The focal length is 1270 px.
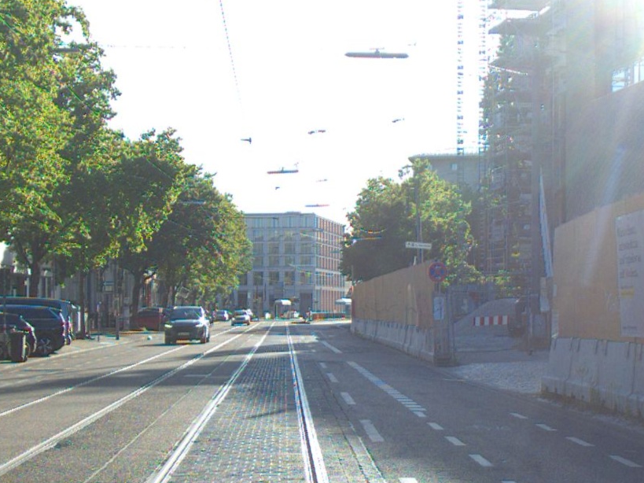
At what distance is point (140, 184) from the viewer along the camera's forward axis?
4921 centimetres

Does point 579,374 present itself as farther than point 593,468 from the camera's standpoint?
Yes

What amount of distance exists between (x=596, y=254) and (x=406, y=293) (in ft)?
90.3

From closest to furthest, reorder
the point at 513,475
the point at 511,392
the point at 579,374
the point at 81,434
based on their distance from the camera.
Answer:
the point at 513,475 < the point at 81,434 < the point at 579,374 < the point at 511,392

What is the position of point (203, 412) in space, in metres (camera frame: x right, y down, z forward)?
(-1.72, 2.37, 18.40)

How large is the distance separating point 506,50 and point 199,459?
67.0 metres

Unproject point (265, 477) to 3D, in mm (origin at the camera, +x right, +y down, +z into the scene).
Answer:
(-509, 2003, 11268)

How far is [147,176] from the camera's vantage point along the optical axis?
49216 mm

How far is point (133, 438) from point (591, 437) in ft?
17.4

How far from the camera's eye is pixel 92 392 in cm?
2271

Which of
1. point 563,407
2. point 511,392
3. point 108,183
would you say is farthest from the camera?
point 108,183

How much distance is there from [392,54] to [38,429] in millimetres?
19965

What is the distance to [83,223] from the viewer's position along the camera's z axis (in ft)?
186

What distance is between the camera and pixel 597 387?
2017 centimetres

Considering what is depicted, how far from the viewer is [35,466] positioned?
489 inches

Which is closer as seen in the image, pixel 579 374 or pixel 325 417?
pixel 325 417

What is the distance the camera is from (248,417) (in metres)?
17.4

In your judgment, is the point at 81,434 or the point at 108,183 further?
the point at 108,183

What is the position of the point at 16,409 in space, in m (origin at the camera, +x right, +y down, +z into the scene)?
(-4.59, 2.41, 19.14)

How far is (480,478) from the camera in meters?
11.1

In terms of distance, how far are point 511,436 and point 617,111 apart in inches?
2243

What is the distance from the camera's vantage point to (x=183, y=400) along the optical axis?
2048 centimetres

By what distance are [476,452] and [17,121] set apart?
1045 inches
